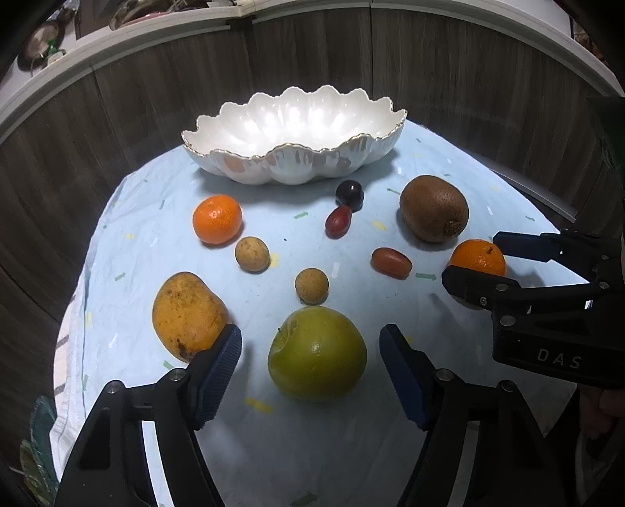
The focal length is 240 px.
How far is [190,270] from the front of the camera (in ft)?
0.62

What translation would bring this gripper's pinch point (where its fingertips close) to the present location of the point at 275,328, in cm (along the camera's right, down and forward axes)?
(-2.3, 0.6, 2.1)

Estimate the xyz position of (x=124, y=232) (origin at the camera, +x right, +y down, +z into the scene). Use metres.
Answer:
(-0.227, -0.041, 0.229)

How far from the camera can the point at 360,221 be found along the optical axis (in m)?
0.21

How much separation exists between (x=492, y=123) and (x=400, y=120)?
0.32 meters

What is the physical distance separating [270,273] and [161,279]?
0.10 m

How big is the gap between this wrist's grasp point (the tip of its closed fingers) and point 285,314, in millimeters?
32

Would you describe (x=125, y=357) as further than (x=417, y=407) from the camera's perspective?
Yes

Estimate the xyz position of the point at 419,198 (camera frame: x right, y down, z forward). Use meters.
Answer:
(0.084, -0.052, 0.167)

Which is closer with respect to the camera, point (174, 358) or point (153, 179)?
point (174, 358)

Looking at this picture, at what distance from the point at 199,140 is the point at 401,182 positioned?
260 mm

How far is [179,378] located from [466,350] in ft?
0.53

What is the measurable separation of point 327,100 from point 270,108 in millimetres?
99

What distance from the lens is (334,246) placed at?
0.638ft

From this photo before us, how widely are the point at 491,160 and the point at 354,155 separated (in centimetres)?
43.8

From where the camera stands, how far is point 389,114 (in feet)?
0.87

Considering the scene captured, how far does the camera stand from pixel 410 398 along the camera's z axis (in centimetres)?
7.1

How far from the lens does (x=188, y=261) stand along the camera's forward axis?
0.639 ft

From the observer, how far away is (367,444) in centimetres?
10.0

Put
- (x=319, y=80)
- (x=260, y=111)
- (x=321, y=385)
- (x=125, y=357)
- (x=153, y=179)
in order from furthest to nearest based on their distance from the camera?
1. (x=319, y=80)
2. (x=260, y=111)
3. (x=153, y=179)
4. (x=125, y=357)
5. (x=321, y=385)

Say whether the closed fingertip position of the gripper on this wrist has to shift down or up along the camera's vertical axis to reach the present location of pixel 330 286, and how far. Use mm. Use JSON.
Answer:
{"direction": "up", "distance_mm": 21}

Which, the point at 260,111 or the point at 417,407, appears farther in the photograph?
the point at 260,111

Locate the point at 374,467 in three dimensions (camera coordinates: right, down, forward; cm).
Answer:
(3.4, 10.7, 9.1)

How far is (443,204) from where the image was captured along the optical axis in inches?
6.16

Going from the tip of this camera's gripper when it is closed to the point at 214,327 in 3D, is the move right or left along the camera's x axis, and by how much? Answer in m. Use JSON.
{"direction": "left", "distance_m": 0.052}

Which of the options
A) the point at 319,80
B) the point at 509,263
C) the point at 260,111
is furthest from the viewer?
the point at 319,80

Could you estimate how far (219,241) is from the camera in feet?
0.65
